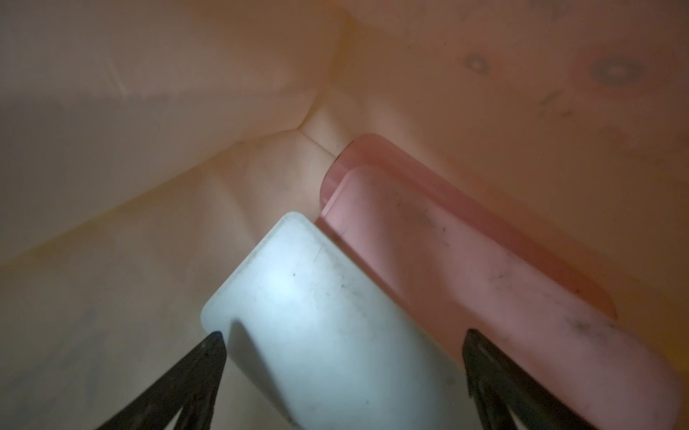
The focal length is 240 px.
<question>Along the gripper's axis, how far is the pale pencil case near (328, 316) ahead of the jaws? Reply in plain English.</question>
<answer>Measured along the approach axis, the fingertips are short of the pale pencil case near (328, 316) by 0.015 meters.</answer>
